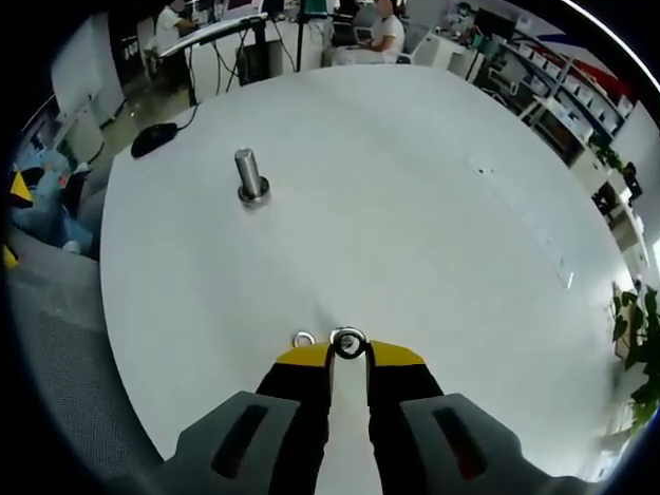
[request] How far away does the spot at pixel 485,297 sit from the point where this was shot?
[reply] Around 199 millimeters.
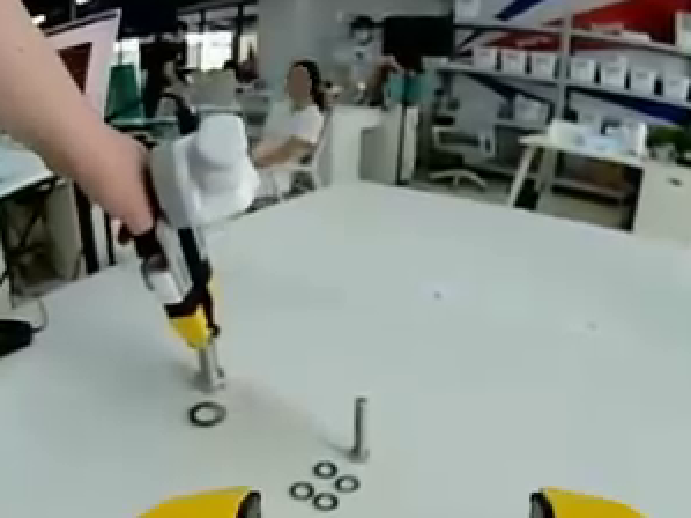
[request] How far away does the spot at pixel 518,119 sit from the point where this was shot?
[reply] Around 4748 millimeters.
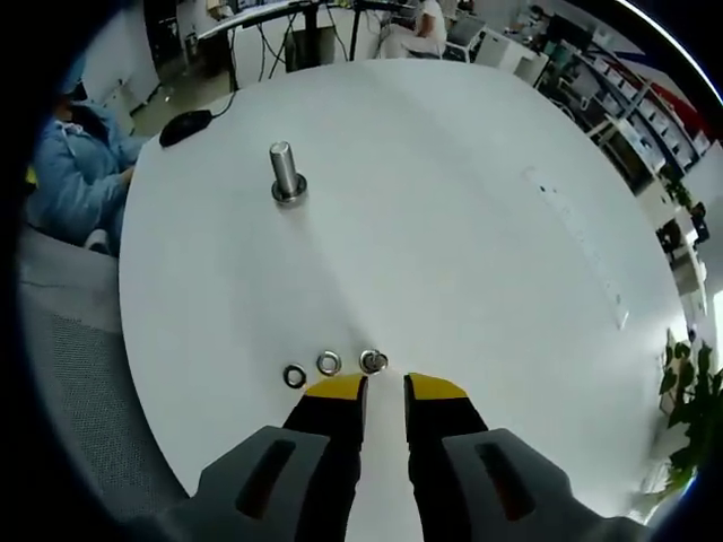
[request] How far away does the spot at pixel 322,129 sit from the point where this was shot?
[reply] Around 275 millimeters.
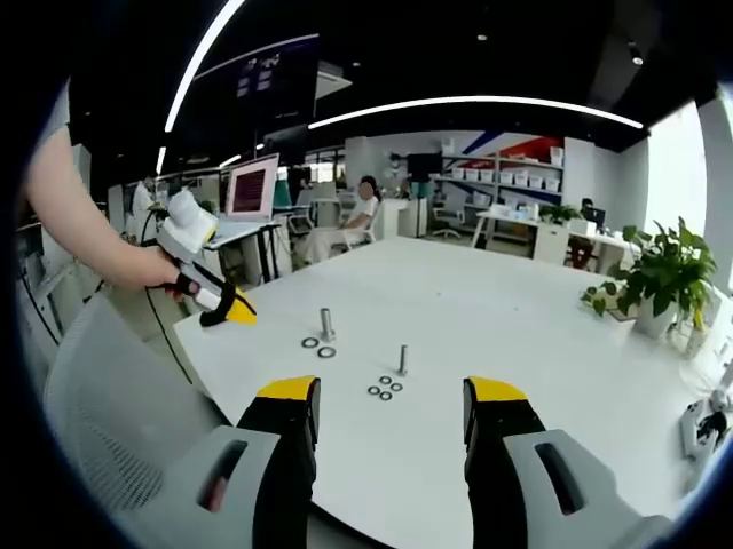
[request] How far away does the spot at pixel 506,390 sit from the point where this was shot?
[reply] Around 83 millimeters.
